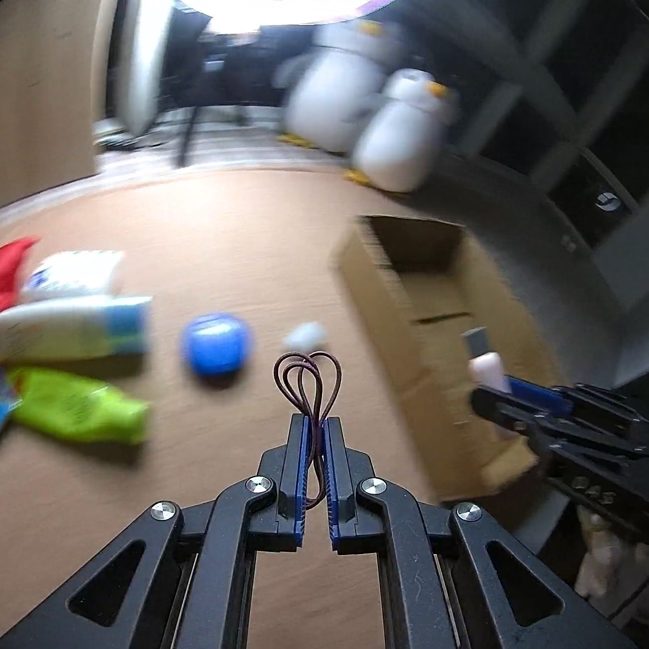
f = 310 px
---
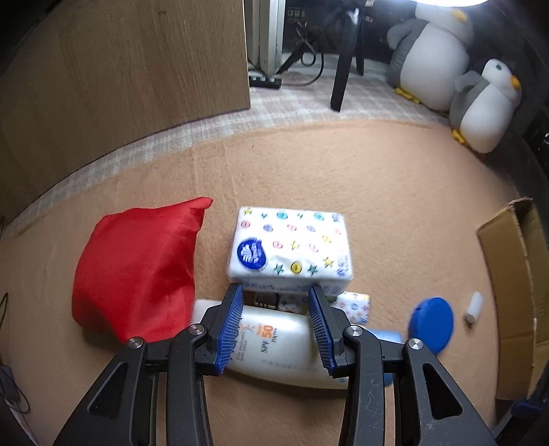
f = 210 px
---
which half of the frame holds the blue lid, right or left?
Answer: Right
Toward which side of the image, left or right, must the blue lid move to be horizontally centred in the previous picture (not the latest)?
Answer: Right
